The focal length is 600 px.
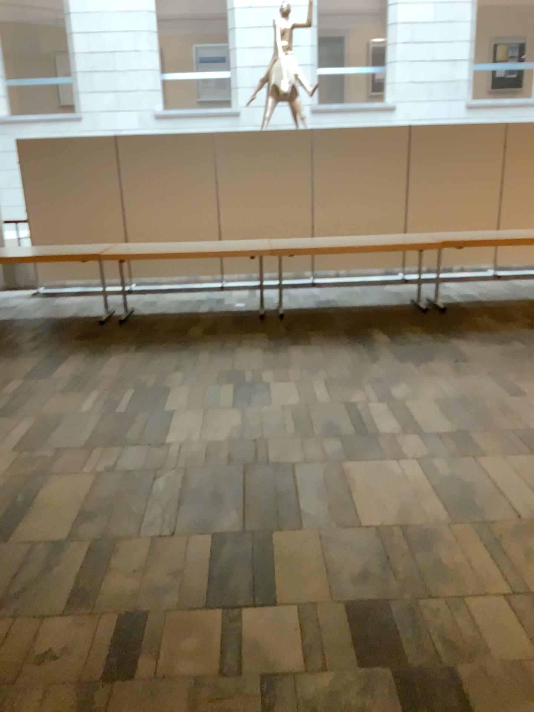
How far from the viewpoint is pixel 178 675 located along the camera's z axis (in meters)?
1.86

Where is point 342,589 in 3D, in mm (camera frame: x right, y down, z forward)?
(276, 878, 2219)

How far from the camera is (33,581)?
231cm

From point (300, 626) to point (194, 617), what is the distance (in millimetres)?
375

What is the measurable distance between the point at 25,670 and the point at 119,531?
759mm

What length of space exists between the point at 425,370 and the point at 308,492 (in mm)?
2002

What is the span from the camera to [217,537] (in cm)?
256

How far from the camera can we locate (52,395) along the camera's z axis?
4.25m

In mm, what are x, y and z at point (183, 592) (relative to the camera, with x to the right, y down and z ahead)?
(-317, 894, 2232)

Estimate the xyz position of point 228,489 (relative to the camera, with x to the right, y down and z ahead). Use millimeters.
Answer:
(-197, 666, 2928)

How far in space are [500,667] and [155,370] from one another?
341 cm

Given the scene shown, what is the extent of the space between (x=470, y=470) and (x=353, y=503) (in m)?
0.70

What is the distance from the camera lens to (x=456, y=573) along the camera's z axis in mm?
2289

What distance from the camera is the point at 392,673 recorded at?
6.07 feet

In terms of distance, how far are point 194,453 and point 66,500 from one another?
73cm

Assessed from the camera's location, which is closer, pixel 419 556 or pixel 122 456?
pixel 419 556

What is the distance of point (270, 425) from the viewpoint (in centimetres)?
365

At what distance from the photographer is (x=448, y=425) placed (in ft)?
11.7

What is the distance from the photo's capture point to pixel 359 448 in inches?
131
